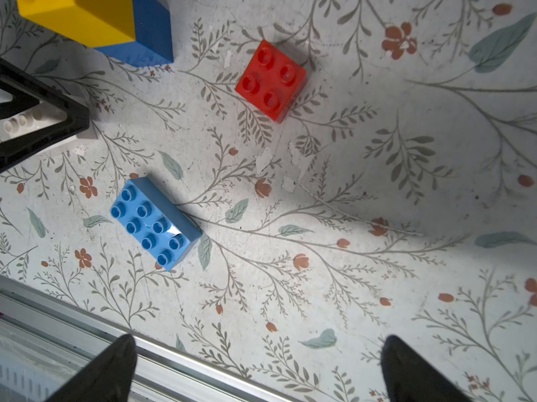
In gripper coordinates, how is the yellow brick seen at (87, 12) offset from the fingertips? No need to be exact.
left by 8 cm, up by 11 cm, forward by 8 cm

